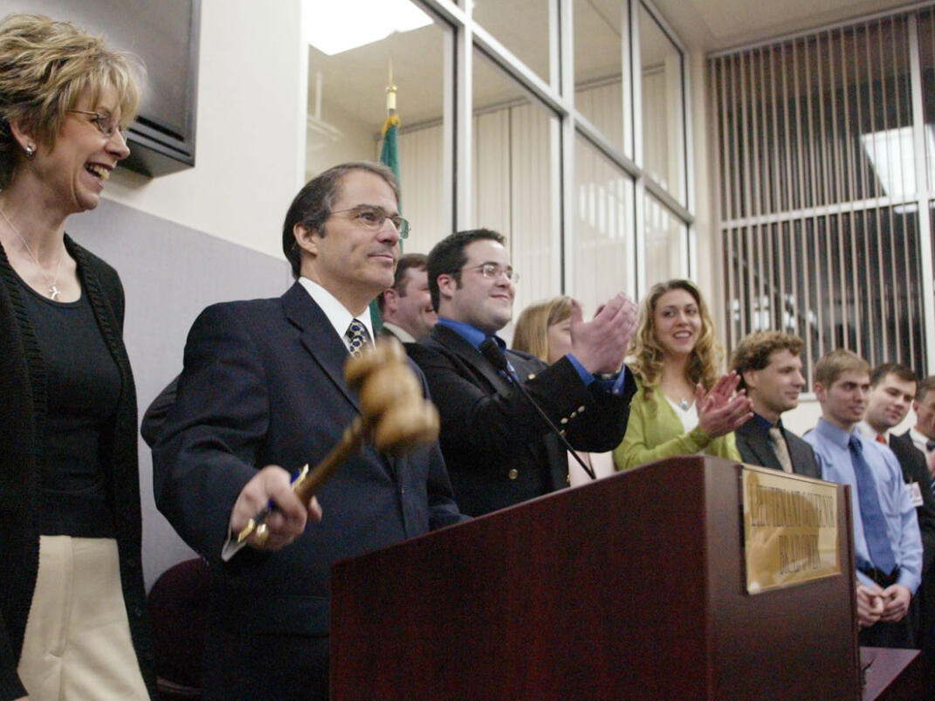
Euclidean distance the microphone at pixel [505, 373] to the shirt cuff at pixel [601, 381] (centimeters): 48
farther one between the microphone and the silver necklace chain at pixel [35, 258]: microphone
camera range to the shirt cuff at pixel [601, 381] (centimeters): 248
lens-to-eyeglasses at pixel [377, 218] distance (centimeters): 239
